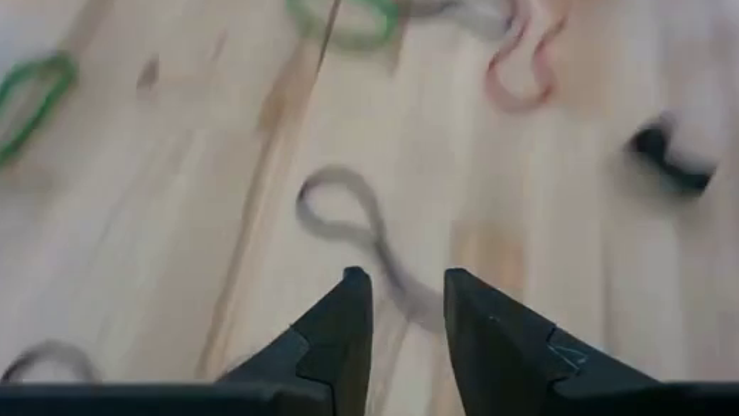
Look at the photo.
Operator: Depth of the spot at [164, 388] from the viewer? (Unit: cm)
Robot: I'd estimate 3.6 cm.
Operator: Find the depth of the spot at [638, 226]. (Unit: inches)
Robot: It's 10.4 in away.
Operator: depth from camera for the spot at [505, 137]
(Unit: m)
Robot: It's roughly 0.268 m from the lens.
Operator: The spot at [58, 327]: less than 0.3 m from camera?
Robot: Yes
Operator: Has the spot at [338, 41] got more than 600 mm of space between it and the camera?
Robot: No
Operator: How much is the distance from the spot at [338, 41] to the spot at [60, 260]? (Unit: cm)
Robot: It's about 18.2 cm.
